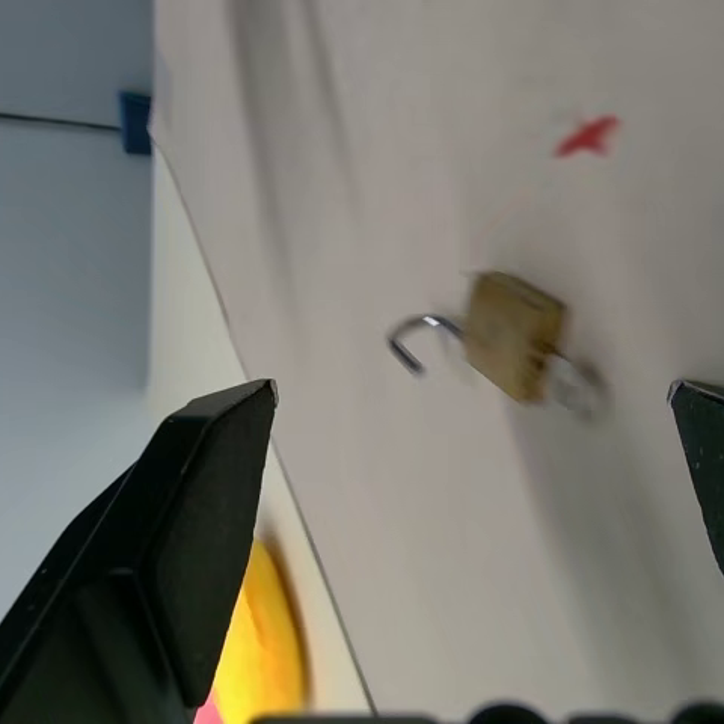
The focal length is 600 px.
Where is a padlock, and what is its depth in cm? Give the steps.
Position in the image: (510, 332)
Edge pixels: (491, 381), (519, 280)
Size in the image = sqrt((519 - 491)^2 + (381 - 280)^2) = 105 px
Physical size ≈ 2.3 cm
Depth = focal length * physical size / size in the image = 600 * 2.3 / 105 = 13.1 cm
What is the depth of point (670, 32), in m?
0.09
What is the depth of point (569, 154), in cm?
11.4
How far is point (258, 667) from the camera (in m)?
0.25
